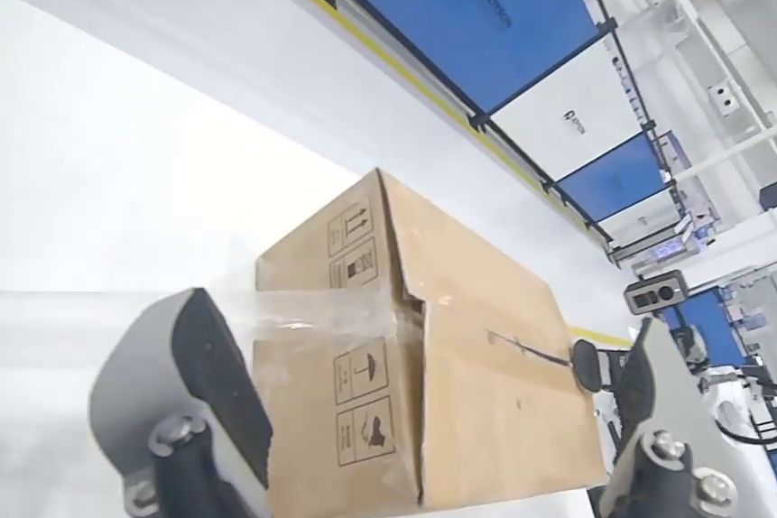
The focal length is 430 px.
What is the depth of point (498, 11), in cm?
255.7
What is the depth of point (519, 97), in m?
3.268
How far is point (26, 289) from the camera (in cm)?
25.7
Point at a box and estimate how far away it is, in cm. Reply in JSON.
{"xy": [420, 383], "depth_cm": 26.6}
